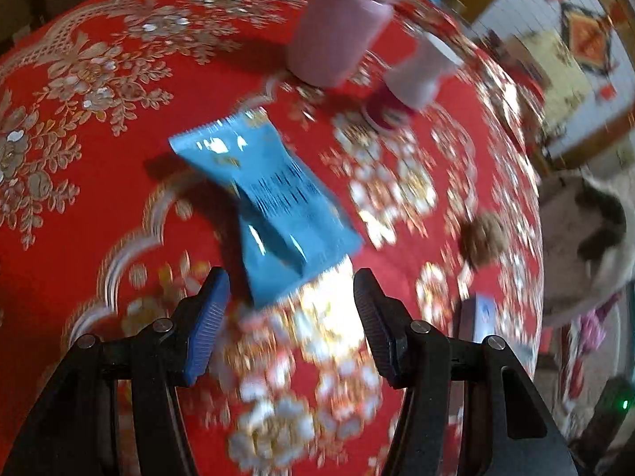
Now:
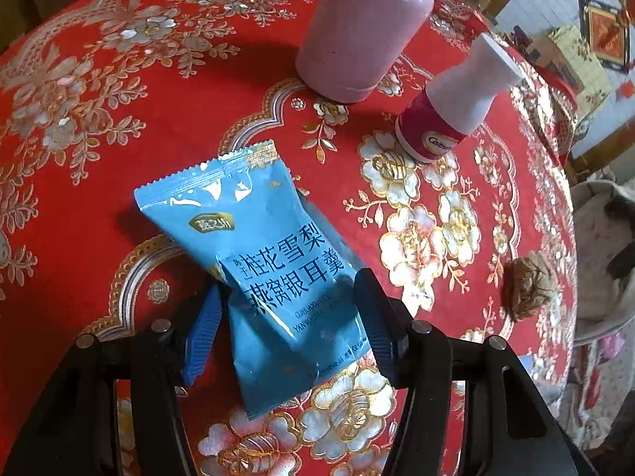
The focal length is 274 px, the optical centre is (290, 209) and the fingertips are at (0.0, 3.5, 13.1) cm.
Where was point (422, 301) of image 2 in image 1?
[385, 234]
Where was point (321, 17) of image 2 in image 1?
[305, 23]
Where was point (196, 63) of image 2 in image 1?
[209, 54]
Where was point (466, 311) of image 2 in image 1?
[426, 251]
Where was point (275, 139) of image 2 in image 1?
[268, 110]
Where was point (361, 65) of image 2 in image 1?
[336, 61]
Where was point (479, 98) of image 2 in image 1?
[424, 82]
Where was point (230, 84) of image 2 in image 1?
[234, 71]
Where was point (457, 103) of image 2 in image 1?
[407, 86]
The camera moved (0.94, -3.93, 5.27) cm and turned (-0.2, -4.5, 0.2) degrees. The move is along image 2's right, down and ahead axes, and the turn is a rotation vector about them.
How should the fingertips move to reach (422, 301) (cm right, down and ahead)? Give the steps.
In image 1: (385, 234)
Lens distortion: too large to triangulate
Depth ≈ 15.4 cm
Right of the camera ≈ 8.5 cm
Down from the camera ≈ 5.9 cm
From the fingertips = (right, down, depth) - fingertips = (8.5, 5.9, 15.4) - (0.0, 3.5, 13.1) = (8.5, 2.4, 2.3) cm
Is that point where the fingertips would close? no
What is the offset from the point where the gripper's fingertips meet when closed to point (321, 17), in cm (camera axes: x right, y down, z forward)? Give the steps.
In image 1: (305, 23)
Lens distortion: too large to triangulate
Depth ≈ 14.7 cm
Right of the camera ≈ 2.0 cm
Down from the camera ≈ -12.7 cm
From the fingertips = (right, down, depth) - fingertips = (2.0, -12.7, 14.7) - (0.0, 3.5, 13.1) = (2.0, -16.2, 1.6) cm
Is that point where the fingertips would close? no
